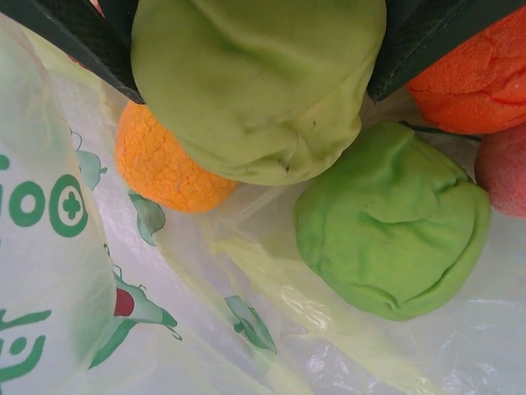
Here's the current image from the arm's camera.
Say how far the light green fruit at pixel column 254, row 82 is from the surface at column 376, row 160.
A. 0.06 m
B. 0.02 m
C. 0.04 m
A.
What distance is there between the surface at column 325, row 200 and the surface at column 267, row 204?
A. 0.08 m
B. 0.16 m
A.
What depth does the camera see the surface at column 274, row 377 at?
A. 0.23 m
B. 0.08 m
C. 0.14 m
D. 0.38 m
A.
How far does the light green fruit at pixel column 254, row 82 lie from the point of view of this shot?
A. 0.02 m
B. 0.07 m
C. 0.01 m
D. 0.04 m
B.
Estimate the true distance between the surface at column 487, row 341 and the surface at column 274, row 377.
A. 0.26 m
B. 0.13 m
B.
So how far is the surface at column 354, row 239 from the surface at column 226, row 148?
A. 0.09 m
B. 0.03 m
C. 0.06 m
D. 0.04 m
C.
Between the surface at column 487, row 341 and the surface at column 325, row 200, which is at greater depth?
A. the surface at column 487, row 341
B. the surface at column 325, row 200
A.
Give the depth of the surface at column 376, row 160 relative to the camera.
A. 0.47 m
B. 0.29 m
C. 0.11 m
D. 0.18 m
C.
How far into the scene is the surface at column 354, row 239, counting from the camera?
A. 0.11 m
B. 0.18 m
A.
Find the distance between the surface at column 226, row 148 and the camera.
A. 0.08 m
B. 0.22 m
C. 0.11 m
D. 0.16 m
A.
